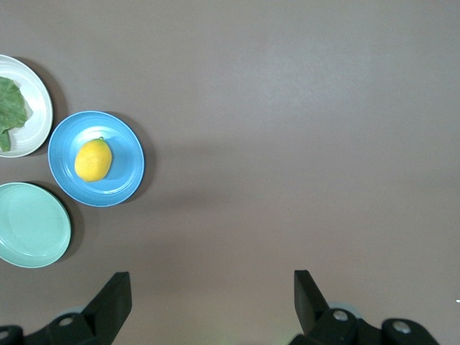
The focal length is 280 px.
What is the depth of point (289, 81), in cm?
55.1
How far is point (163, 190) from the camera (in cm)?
60.6
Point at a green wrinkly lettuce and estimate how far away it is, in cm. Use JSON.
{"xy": [13, 115], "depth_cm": 56.7}
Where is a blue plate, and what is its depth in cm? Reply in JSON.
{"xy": [85, 126], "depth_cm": 57.5}
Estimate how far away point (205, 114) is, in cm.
57.0
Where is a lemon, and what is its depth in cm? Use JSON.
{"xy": [93, 161], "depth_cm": 52.4}
